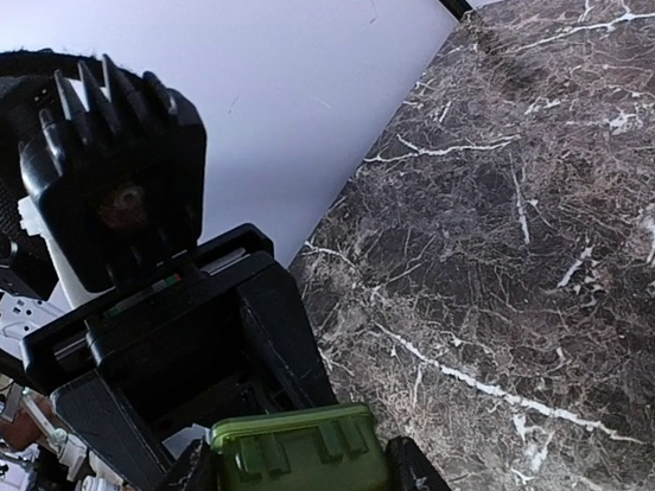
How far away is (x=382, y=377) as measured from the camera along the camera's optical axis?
364 mm

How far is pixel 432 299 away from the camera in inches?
14.51

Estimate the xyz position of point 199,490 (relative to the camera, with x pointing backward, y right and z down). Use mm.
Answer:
(-69, -25, 50)

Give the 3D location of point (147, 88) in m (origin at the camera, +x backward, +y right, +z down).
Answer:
(-0.066, -0.032, -0.029)

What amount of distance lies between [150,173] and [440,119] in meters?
0.509

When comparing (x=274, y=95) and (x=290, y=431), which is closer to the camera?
(x=290, y=431)

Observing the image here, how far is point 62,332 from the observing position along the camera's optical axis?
114 millimetres

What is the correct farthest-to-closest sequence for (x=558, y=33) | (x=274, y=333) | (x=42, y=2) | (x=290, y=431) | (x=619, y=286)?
(x=42, y=2), (x=558, y=33), (x=619, y=286), (x=274, y=333), (x=290, y=431)

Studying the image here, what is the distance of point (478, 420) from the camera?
26.4 cm

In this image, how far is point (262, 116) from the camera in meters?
0.614

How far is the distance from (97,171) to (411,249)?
1.286ft

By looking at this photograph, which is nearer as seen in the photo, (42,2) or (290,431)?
(290,431)

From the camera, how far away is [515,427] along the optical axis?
0.784 feet

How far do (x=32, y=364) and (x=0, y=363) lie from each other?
674 mm

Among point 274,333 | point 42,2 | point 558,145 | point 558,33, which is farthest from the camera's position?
point 42,2

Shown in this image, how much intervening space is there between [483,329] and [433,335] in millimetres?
51

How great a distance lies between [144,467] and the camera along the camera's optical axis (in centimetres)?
9.1

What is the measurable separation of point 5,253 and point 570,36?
22.31 inches

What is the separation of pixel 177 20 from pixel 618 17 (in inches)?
23.31

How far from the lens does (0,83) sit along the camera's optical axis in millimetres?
115

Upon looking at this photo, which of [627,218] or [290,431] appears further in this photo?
[627,218]

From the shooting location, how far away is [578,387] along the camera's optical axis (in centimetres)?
21.9

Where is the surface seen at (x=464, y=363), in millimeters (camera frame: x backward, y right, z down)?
(-303, 110, 93)
